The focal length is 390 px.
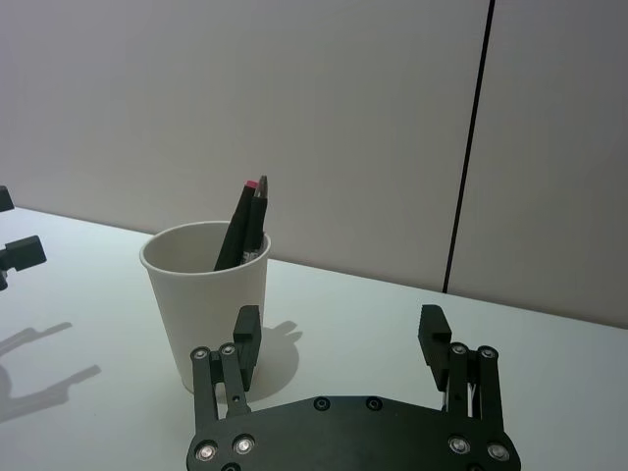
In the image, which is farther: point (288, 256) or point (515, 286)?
point (288, 256)

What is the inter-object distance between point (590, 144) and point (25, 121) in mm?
713

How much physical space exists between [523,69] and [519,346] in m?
0.249

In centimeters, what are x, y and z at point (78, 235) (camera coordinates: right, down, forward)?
(-34.0, -0.1, 54.7)

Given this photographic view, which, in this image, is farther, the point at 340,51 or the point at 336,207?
the point at 336,207

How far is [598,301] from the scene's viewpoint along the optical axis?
390 mm

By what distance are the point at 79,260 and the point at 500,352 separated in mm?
489

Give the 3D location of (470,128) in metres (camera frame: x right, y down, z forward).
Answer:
(0.148, -0.103, 0.367)

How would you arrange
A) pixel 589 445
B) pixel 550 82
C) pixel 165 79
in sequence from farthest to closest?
1. pixel 165 79
2. pixel 550 82
3. pixel 589 445

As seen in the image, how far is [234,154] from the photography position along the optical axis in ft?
1.530

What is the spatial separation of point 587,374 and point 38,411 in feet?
1.432

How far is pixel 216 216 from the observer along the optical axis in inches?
20.19

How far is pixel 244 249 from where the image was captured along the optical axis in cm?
28.8

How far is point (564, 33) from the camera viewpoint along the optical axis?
314mm

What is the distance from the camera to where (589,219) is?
1.189 ft

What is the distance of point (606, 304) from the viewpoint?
1.273ft

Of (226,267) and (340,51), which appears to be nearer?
(226,267)

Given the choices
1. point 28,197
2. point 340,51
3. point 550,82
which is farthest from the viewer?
point 28,197

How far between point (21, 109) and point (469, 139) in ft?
2.005

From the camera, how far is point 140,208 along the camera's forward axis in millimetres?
554

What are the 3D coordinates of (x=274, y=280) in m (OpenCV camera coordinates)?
(-0.048, 0.052, 0.452)

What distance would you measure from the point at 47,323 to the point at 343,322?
11.30 inches

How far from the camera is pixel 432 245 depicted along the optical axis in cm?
42.7
